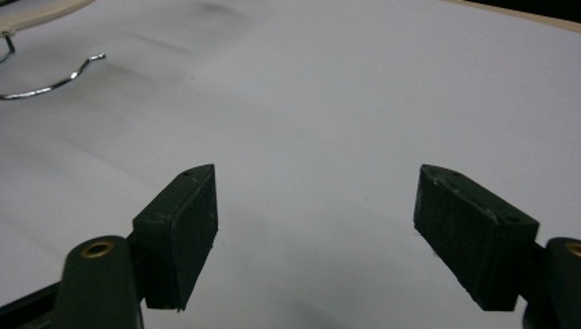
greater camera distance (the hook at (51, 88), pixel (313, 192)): The hook at (51, 88)
